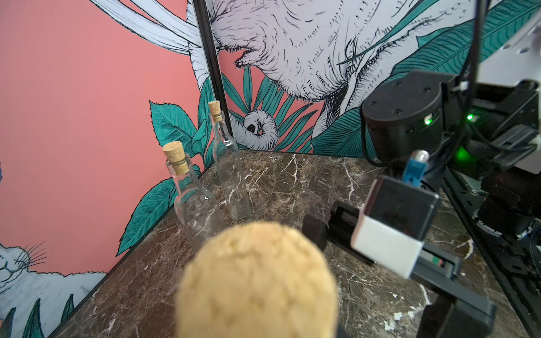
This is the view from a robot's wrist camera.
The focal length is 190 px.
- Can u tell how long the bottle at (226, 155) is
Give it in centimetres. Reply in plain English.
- Best guess, 26.9cm.
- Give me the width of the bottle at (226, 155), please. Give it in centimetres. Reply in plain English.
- About 5.6cm across.
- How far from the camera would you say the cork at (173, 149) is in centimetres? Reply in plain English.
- The cork at (173, 149) sits about 22.6cm away.
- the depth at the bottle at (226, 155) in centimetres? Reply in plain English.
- The depth is 40.4cm.
